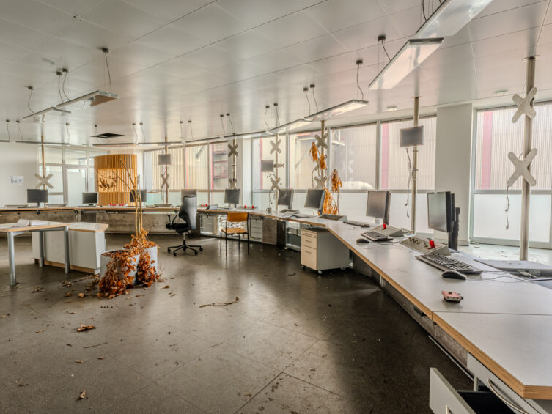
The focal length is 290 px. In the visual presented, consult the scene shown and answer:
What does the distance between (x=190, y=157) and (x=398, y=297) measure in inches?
402

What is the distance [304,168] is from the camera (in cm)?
951

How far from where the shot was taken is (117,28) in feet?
11.0

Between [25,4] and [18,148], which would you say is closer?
[25,4]

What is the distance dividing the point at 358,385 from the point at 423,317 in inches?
50.1

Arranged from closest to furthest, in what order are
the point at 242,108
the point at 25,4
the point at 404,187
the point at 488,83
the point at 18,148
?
1. the point at 25,4
2. the point at 488,83
3. the point at 242,108
4. the point at 404,187
5. the point at 18,148

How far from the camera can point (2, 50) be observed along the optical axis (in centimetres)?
376

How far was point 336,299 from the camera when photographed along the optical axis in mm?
3865

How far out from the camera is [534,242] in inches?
285

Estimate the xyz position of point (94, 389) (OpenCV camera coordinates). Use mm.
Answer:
(-1295, 1301, 2002)

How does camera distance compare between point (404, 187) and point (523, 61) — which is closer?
point (523, 61)

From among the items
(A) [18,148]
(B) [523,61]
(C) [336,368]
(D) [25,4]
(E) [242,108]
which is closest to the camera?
(C) [336,368]

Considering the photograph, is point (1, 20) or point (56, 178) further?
point (56, 178)

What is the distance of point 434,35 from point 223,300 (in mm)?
3552

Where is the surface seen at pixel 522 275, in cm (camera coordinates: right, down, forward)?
(159, 45, 202)

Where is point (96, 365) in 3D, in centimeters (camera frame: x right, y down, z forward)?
(-147, 129, 229)

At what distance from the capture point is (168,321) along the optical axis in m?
3.11

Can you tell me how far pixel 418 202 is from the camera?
8188 millimetres

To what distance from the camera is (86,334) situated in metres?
2.77

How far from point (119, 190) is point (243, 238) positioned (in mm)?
4029

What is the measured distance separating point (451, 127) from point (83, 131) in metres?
10.6

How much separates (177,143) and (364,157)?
6.06 m

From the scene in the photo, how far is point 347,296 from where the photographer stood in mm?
3978
